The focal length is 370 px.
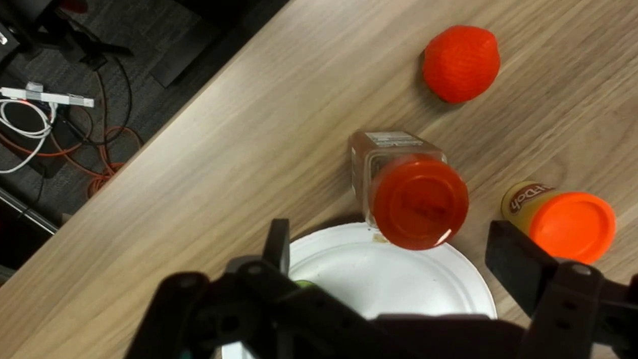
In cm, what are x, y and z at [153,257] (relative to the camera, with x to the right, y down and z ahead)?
(-12.8, 6.0, 28.6)

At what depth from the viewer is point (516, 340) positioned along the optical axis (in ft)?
0.29

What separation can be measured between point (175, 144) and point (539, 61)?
25.9 centimetres

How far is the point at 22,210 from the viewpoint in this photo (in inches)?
50.68

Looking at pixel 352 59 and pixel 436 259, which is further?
pixel 436 259

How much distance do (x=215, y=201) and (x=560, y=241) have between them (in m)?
0.24

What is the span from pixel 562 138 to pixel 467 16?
11.4cm

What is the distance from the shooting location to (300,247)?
10.44 inches

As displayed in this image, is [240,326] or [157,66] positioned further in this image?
[157,66]

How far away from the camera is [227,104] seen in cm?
25.7

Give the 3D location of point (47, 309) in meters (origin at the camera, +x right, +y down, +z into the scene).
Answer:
(-0.216, 0.103, 0.295)

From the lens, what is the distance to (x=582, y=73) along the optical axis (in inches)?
10.12

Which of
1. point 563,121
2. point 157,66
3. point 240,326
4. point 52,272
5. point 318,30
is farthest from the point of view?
point 157,66

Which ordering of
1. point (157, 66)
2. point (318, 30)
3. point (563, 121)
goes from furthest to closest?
1. point (157, 66)
2. point (563, 121)
3. point (318, 30)

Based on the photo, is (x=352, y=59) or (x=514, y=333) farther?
(x=352, y=59)

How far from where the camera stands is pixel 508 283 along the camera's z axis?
14.2 cm

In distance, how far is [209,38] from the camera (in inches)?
47.28

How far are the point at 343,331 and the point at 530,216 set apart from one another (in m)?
0.21

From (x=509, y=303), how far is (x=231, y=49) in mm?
1192

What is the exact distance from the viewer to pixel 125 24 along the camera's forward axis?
1.23 metres

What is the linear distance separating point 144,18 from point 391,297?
1.28 m

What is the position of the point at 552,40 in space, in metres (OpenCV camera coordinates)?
(0.157, -0.094, 0.251)

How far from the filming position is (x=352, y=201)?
278 millimetres
